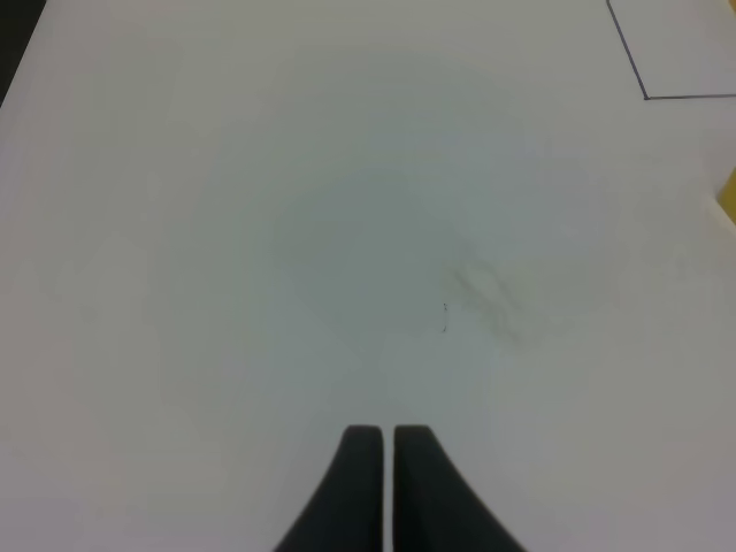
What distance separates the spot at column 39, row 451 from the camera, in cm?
35.9 centimeters
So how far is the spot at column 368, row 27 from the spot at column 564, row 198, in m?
0.218 meters
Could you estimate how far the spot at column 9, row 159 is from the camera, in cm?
47.3 centimeters
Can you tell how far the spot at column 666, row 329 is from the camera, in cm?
40.6 centimeters
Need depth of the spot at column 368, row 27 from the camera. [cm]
55.6 centimeters
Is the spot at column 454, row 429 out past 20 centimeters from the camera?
yes
